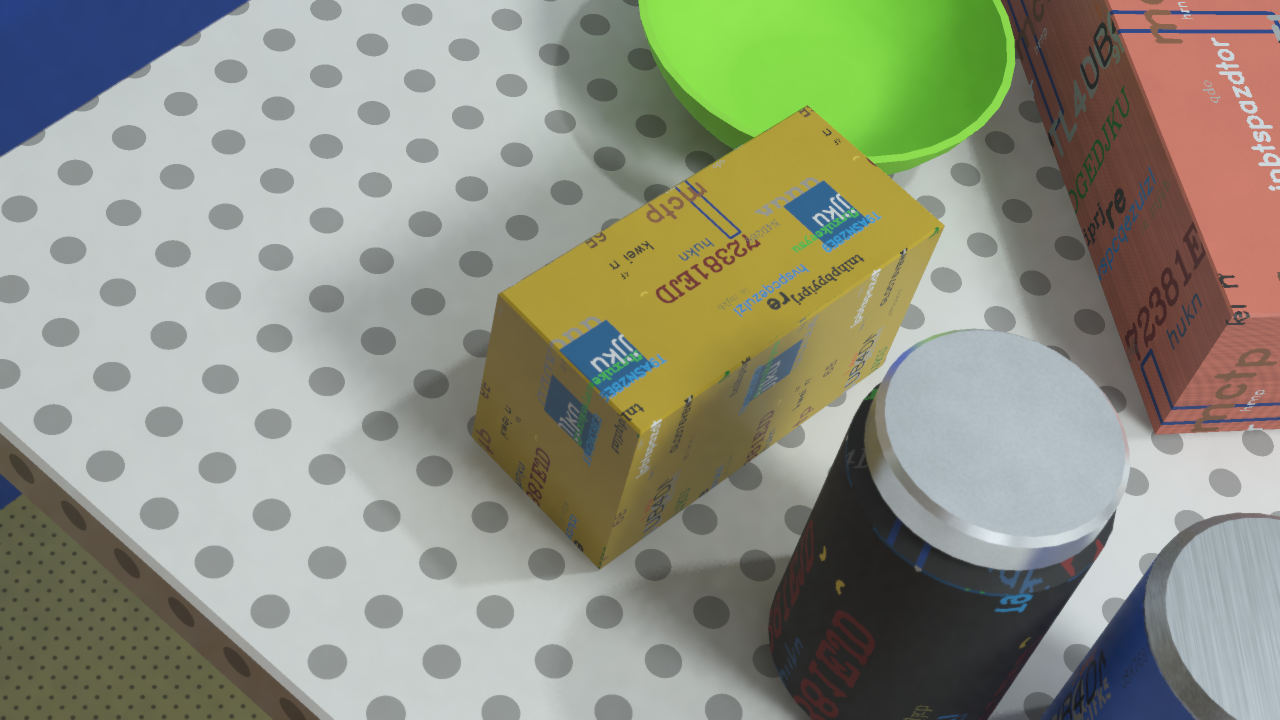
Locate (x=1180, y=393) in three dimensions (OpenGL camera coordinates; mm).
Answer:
(176, -11, -673)

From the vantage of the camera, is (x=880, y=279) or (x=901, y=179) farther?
(x=901, y=179)

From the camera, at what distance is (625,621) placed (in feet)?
2.02

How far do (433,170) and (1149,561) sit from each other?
272 mm

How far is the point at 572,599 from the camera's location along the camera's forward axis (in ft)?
2.02

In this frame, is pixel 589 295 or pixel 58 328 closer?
pixel 589 295

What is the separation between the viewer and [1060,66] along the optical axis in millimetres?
753

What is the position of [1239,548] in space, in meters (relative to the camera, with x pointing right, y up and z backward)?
(0.155, -0.049, -0.532)

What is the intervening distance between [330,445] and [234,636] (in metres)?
0.07

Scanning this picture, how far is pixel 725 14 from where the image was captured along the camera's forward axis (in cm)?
76.3

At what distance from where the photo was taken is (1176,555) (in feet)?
1.73

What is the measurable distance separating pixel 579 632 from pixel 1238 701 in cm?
19.6

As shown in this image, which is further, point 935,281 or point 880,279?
point 935,281

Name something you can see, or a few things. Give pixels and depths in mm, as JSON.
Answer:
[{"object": "bowl", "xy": [838, 68], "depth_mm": 764}]

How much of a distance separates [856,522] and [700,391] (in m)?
0.07

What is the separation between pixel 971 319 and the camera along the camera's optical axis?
0.71 metres

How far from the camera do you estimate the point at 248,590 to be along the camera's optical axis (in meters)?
0.60

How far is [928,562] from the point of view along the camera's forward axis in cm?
52.2
